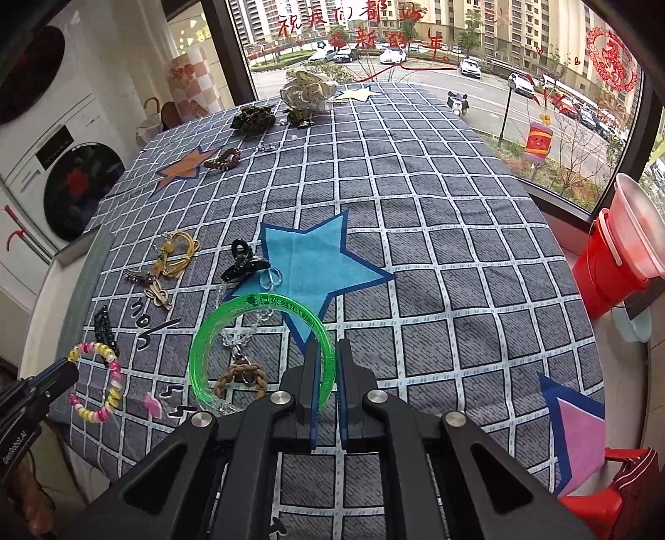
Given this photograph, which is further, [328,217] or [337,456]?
[328,217]

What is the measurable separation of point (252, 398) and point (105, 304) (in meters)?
0.238

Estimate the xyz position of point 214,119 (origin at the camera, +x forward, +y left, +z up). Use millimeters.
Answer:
(508, 282, 420)

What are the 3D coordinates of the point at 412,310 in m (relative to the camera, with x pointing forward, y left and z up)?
(0.176, -0.062, -0.020)

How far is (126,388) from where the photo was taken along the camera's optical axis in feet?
0.556

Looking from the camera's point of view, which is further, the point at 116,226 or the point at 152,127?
the point at 152,127

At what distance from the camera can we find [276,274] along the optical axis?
0.686ft

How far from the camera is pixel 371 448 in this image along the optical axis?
6.2cm

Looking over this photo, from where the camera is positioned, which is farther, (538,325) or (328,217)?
(328,217)

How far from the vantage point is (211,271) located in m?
0.225

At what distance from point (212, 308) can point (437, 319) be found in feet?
0.591

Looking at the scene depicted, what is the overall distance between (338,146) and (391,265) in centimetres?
20.5

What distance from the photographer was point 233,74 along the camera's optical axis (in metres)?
0.828

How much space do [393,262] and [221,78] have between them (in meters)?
1.242

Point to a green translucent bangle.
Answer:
(230,316)

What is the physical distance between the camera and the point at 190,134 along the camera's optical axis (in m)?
0.474

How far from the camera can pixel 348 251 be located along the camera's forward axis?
0.212 metres

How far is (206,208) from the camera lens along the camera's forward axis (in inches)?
11.00
